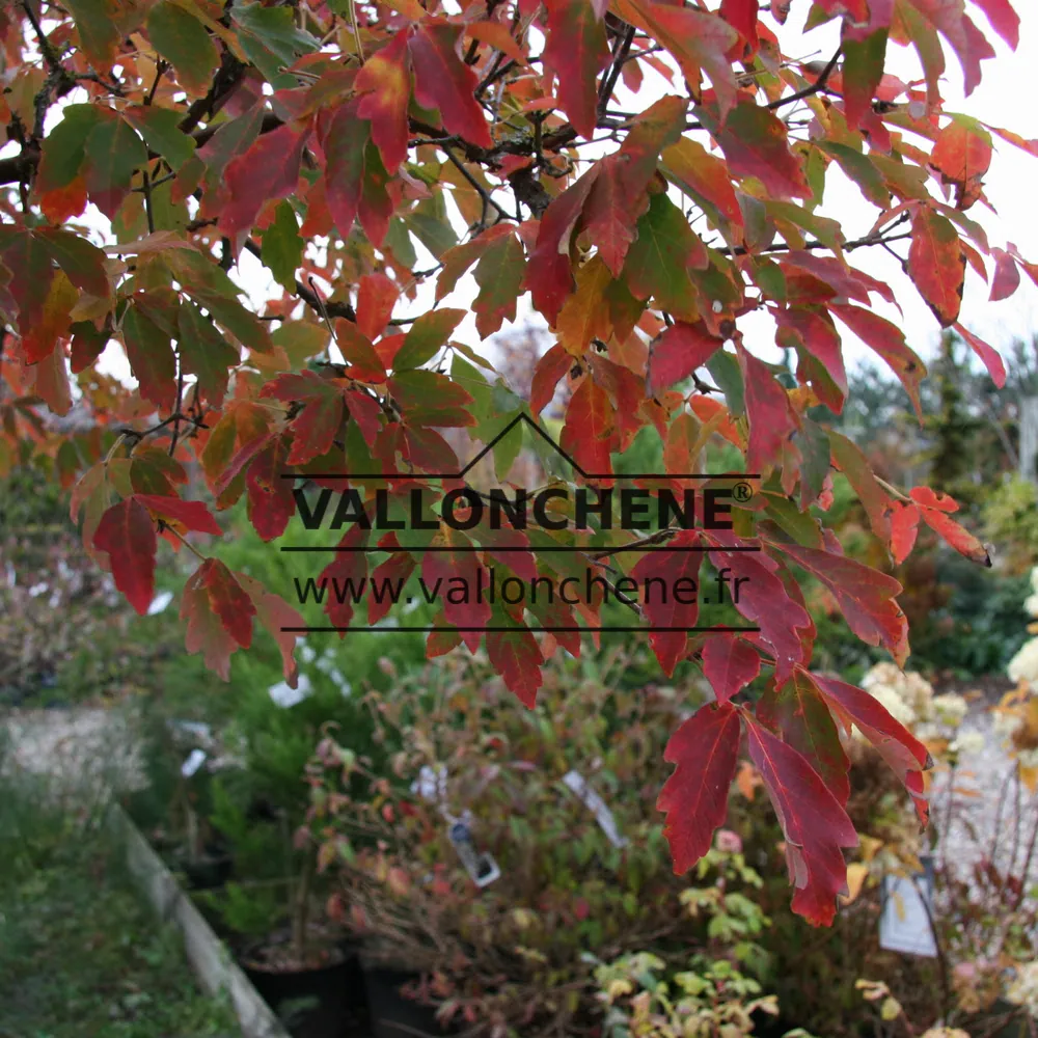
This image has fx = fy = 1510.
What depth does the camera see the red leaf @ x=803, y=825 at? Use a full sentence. The red leaf @ x=803, y=825 has a depth from the camera of 0.543 m.
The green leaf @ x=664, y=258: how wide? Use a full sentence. The real-world width of the green leaf @ x=664, y=258 is close to 0.029 m.
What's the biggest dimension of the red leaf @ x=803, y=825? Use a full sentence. A ruler laid along the red leaf @ x=803, y=825 would read about 0.080 m.
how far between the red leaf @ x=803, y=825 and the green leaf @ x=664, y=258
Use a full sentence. distance from the red leaf @ x=803, y=825 to the green leaf @ x=664, y=258 is roughly 0.209 m
